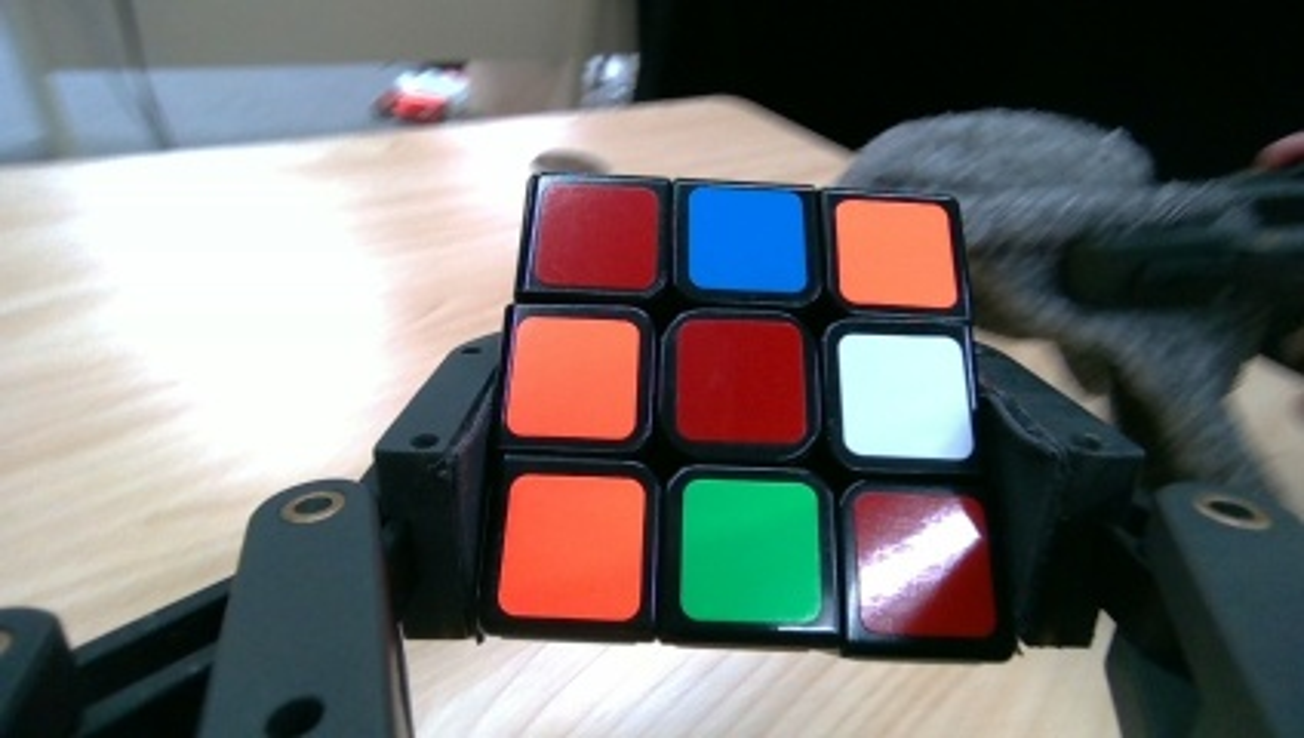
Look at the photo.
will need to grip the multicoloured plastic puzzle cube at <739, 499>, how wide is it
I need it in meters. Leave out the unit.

0.061

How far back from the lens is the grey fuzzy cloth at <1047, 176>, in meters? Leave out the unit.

0.205

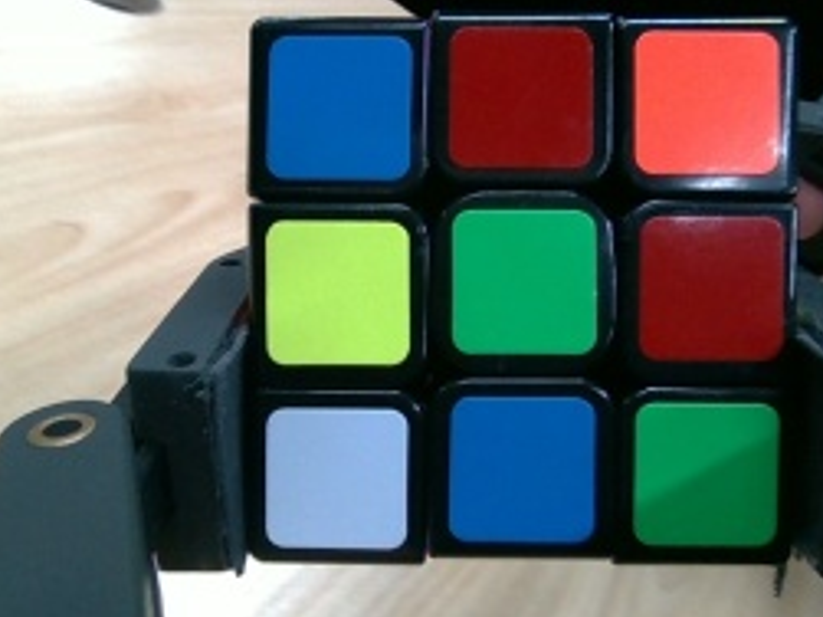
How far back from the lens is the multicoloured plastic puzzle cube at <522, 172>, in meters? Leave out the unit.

0.079

